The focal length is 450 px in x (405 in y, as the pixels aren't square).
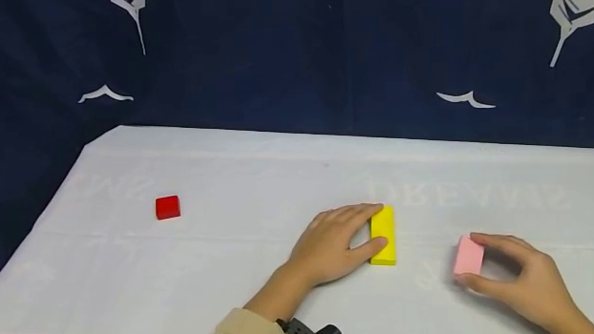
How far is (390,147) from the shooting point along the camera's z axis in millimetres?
716

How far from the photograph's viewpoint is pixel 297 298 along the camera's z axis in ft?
1.63

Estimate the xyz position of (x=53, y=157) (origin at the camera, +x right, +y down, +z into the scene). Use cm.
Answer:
(-35.0, -1.6, 68.4)

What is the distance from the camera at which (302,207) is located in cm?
63.3

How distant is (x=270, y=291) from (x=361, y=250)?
0.395 ft

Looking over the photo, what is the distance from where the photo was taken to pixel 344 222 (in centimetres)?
56.7

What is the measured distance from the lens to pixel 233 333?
0.46m

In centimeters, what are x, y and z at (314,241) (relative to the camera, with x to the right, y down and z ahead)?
(2.3, 9.7, 54.5)

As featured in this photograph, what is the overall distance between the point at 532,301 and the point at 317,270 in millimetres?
227

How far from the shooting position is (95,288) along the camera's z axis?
0.57 m

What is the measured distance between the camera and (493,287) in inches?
18.79

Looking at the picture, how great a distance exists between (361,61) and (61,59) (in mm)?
411

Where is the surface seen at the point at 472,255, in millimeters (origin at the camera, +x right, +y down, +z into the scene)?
(205, 115, 524)

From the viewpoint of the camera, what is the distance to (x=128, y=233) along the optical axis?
2.050 feet

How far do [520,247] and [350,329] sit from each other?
210 mm

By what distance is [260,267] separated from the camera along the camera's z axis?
57.3cm

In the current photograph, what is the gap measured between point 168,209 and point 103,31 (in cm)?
28.9

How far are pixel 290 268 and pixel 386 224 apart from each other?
149 mm
